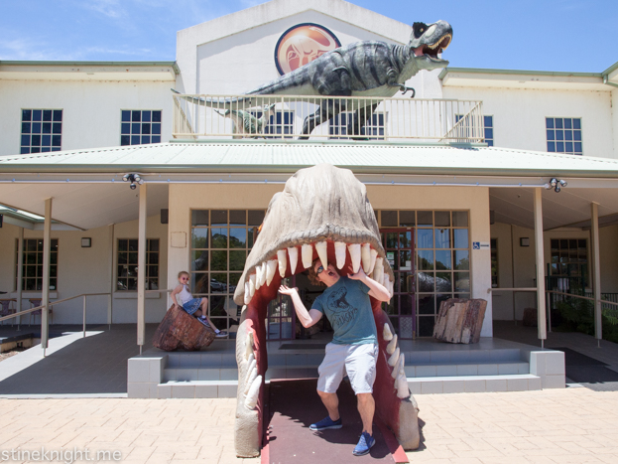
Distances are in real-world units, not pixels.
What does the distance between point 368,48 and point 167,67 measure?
6026 mm

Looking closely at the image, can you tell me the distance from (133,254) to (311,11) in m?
8.82

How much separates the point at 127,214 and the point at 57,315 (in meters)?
3.94

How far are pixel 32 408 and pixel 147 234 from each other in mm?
6985

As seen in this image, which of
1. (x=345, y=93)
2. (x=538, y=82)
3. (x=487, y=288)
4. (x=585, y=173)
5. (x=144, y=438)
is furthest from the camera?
(x=538, y=82)

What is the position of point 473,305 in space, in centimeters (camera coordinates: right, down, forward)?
(260, 116, 674)

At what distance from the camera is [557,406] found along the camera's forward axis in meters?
4.85

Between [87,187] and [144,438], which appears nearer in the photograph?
[144,438]

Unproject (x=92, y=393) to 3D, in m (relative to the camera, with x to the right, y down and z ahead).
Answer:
(-2.69, 2.01, 5.13)

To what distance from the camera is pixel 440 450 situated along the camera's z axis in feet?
11.9

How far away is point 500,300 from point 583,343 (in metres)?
3.63

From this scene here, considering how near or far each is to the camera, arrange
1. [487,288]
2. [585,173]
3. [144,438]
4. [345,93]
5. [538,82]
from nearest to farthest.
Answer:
[144,438] → [585,173] → [487,288] → [345,93] → [538,82]

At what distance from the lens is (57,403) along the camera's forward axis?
481cm

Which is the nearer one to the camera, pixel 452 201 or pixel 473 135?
pixel 452 201

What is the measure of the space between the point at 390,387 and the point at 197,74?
11.4m

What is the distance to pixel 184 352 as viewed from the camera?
18.8 feet

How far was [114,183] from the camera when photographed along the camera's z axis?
5.62 meters

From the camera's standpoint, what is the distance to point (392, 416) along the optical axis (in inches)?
144

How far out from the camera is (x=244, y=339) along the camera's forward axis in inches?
139

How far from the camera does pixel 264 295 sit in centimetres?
406

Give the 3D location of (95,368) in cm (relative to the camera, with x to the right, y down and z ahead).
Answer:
(-323, 205, 625)

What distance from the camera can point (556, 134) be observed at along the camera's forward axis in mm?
13091

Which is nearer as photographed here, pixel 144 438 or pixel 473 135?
pixel 144 438
